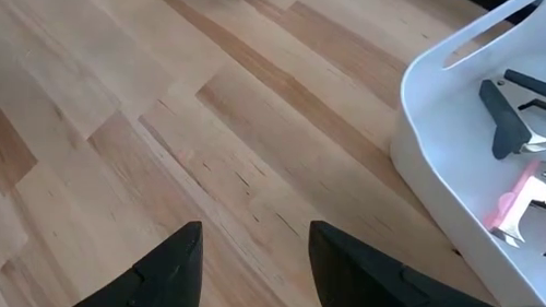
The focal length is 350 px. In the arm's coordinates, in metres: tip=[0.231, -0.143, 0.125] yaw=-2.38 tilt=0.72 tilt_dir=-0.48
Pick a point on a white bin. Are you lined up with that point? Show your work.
White bin: at (457, 178)
Spot straight below the gripper: (299, 261)
Gap right in the image ≈ 0.100 m
Gap up in the image ≈ 0.048 m
Image right, in the arm's axes = (cos(yaw), sin(yaw)) = (cos(-2.38), sin(-2.38)) = (-0.724, -0.690)
Image up, in the arm's axes = (-sin(yaw), cos(yaw)) = (0.690, -0.724)
Move = gap right * image right + gap up * image up = 0.100 * (-0.724, -0.690) + 0.048 * (0.690, -0.724) = (-0.039, -0.104) m
New position = tip + move = (0.231, -0.143) + (-0.039, -0.104) = (0.192, -0.247) m
Distance to move = sqrt((-0.039)^2 + (-0.104)^2) = 0.111 m
Lined up (within 0.02 m)? 0.111 >= 0.02, so no
